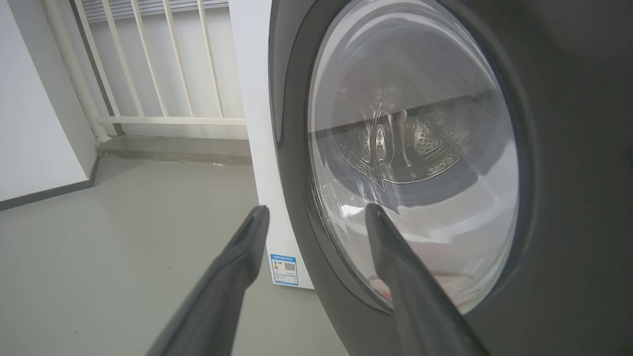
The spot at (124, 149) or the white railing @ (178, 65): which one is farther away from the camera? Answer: the spot at (124, 149)
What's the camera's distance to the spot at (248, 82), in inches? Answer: 16.2 in
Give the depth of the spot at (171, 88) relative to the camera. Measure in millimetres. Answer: 1339 mm
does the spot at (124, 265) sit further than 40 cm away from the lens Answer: yep
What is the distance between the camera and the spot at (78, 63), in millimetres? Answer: 1282 mm
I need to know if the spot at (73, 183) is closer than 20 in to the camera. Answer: nope
